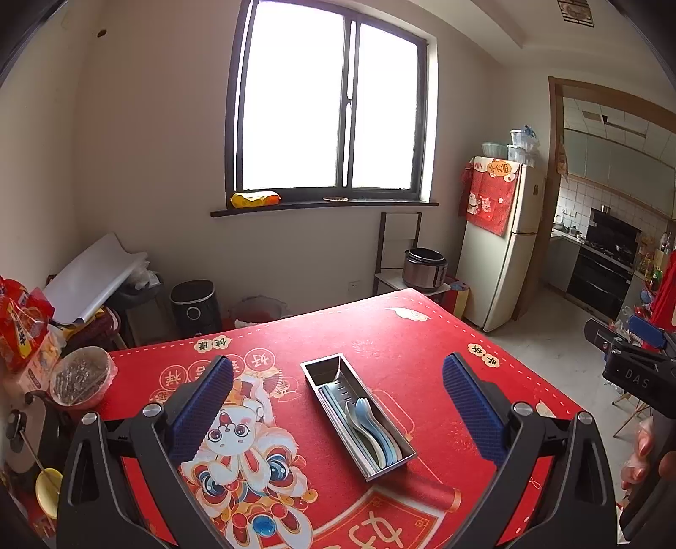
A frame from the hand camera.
Prompt: What's the distance to the surface at [277, 240] from the camera position?
Response: 1.367 metres

Prompt: What's the distance to the surface at [473, 389] from the camera position?
Response: 0.088 metres

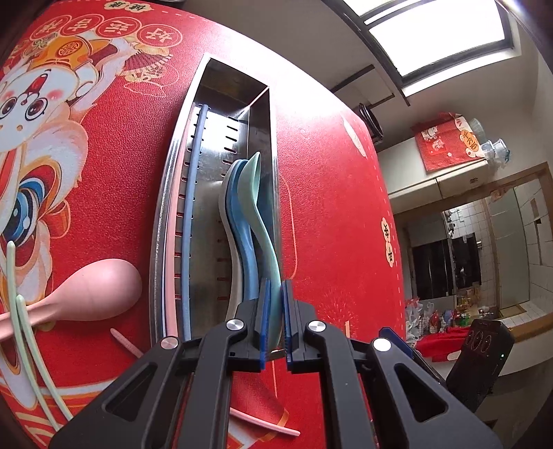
Prompt: What's the distance to the surface at [396, 300] from the camera position?
Response: 0.410 metres

Prompt: What's the distance to the surface at [415, 378] from the camera position?
Response: 0.046 metres

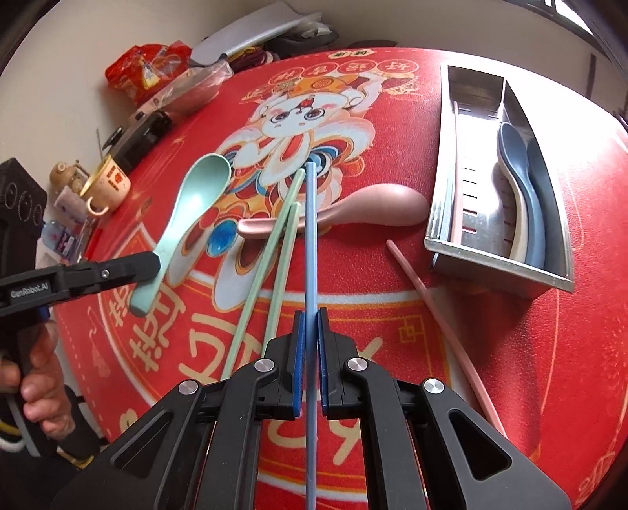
Prompt: What's the distance to the surface at [218, 360] from the camera position?
Response: 0.159 metres

Prompt: What's the distance to the surface at [423, 154] from the camera position?
Response: 0.186 metres

